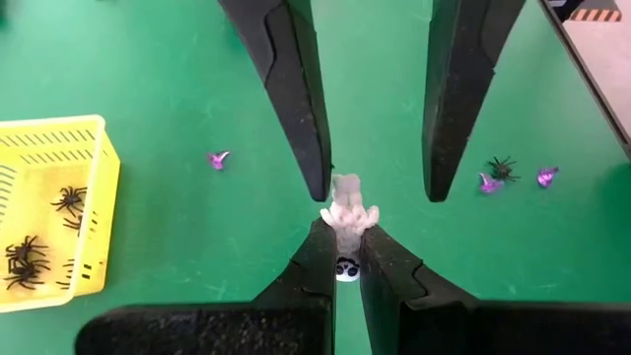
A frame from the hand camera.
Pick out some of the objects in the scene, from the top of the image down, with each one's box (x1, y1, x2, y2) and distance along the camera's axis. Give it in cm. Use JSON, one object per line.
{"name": "yellow plastic basket", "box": [0, 115, 120, 313], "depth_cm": 29.6}
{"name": "purple wrapped candy", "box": [208, 151, 230, 171], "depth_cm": 31.7}
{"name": "black plastic spider", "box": [488, 157, 520, 181], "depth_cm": 33.0}
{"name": "purple wrapped candy", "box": [537, 167, 559, 188], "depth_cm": 32.8}
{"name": "purple wrapped candy", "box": [480, 173, 504, 194], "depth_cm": 32.1}
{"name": "black plastic spider", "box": [51, 186, 87, 217], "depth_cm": 29.3}
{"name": "black plastic spider", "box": [5, 236, 47, 272], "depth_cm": 26.9}
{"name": "black plastic spider", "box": [4, 260, 50, 290], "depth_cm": 26.3}

